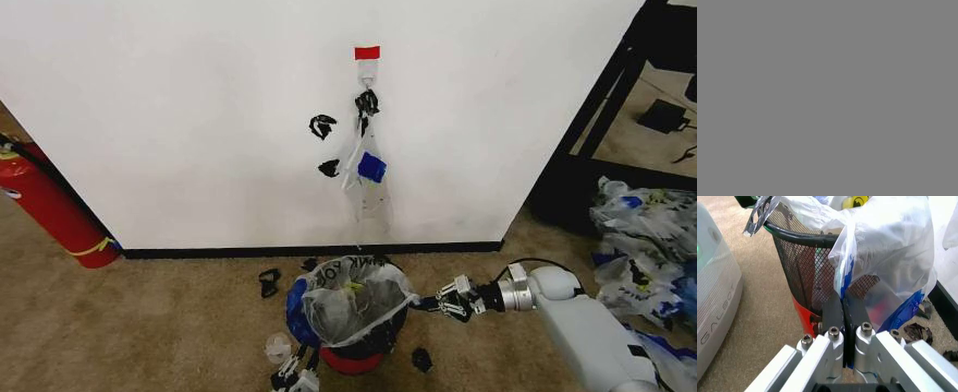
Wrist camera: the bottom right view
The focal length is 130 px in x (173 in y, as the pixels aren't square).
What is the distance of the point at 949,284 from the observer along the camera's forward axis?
342 mm

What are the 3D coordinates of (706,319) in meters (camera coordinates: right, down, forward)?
(-0.266, 0.042, 0.294)

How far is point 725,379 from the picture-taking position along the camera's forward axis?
314mm

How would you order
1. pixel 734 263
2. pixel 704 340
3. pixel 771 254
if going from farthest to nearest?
pixel 771 254
pixel 734 263
pixel 704 340

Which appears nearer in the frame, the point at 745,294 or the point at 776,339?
the point at 776,339

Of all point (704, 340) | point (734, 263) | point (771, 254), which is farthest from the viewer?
point (771, 254)

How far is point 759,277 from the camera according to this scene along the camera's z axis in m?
0.525

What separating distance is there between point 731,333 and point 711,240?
0.637 ft

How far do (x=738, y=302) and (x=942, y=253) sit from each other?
604mm

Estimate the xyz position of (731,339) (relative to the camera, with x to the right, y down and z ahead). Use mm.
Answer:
(-267, 95, 373)

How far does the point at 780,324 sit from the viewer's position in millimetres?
394

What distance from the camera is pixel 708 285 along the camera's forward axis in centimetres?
30.3

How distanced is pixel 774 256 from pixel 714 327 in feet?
1.131

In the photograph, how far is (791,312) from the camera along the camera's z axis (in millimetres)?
417

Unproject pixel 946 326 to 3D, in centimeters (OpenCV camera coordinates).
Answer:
(32.0, 6.4, 34.9)

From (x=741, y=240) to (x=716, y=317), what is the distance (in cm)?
50.2

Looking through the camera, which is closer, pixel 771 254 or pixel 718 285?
pixel 718 285

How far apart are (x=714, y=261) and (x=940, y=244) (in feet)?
1.950

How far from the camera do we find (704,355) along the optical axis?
29.5 centimetres

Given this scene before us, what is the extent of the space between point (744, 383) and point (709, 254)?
0.241 meters

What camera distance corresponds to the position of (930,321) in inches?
14.15

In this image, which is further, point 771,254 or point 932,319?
point 771,254

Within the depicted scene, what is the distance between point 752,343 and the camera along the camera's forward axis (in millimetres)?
365
